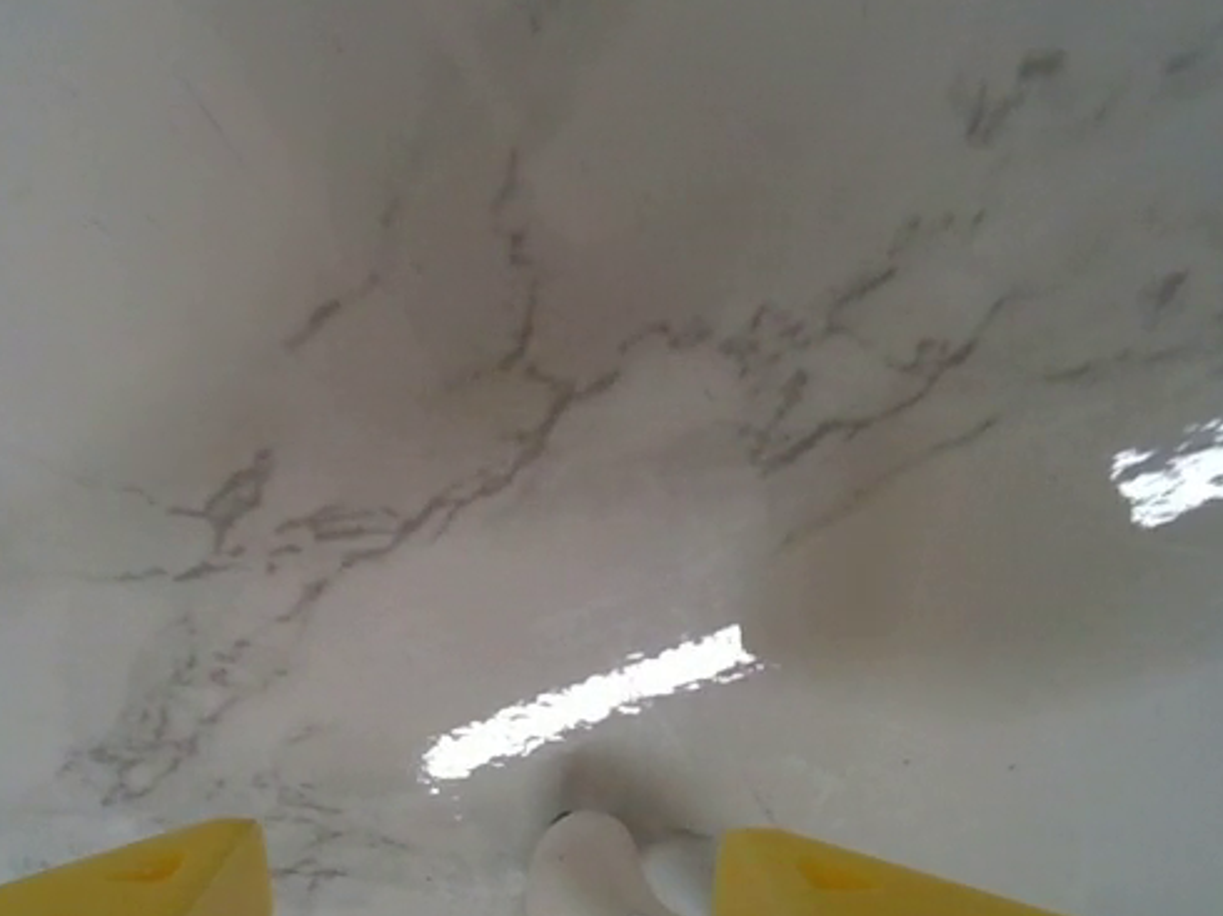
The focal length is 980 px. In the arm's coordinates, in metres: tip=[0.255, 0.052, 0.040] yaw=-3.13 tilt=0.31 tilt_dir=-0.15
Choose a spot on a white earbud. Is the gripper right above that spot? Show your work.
White earbud: at (617, 892)
Where the gripper would land: (569, 690)
Gap right in the picture ≈ 0.009 m
Gap up in the picture ≈ -0.020 m
Picture right, in the arm's axes = (cos(yaw), sin(yaw)) = (cos(-3.13), sin(-3.13)) = (-1.000, -0.012)
Picture up, in the arm's axes = (-sin(yaw), cos(yaw)) = (0.012, -1.000)
Move = gap right * picture right + gap up * picture up = 0.009 * (-1.000, -0.012) + (-0.020) * (0.012, -1.000) = (-0.009, 0.020) m
Goal = tip + move = (0.255, 0.052) + (-0.009, 0.020) = (0.246, 0.072) m
Distance to move = sqrt((-0.009)^2 + 0.020^2) = 0.022 m
Lined up (within 0.02 m)? 0.022 >= 0.02, so no
